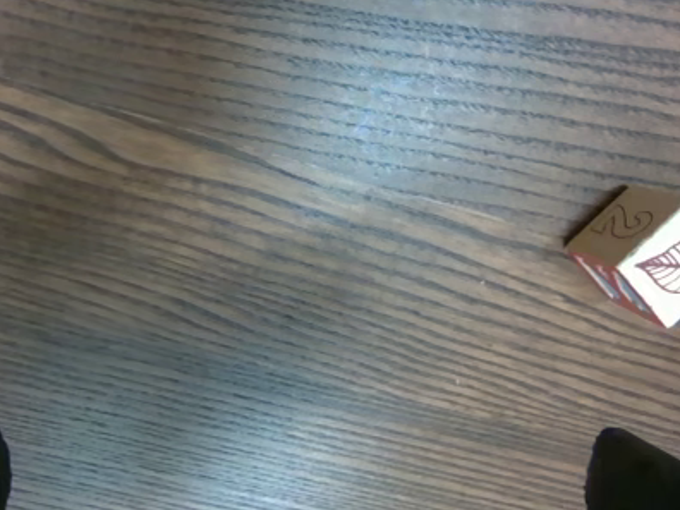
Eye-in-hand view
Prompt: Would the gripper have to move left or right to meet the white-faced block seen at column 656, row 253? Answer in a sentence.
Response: In this image, the white-faced block seen at column 656, row 253 sits on the gripper's right.

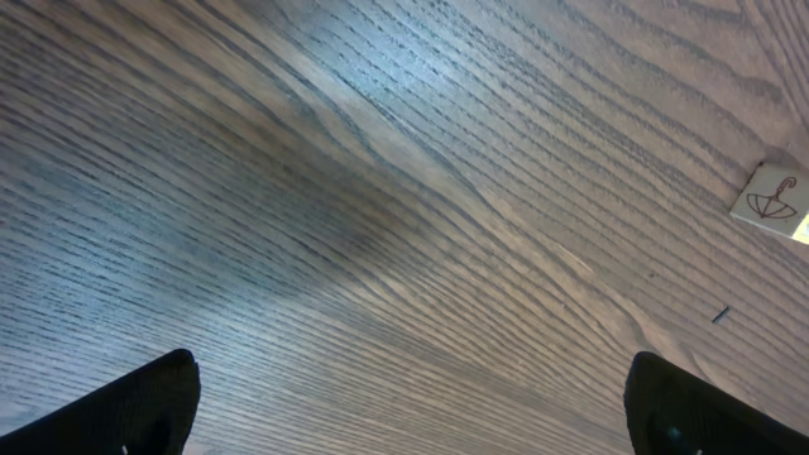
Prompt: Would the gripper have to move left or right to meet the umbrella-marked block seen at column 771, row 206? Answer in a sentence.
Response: In this image, the umbrella-marked block seen at column 771, row 206 sits on the gripper's right.

